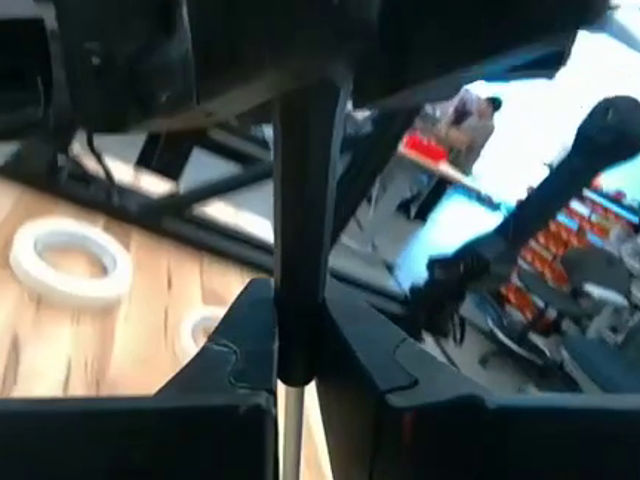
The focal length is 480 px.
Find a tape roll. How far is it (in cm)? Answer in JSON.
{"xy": [55, 233], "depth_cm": 48.3}
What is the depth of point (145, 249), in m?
0.563
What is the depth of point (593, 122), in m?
0.606
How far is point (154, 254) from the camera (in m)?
0.567
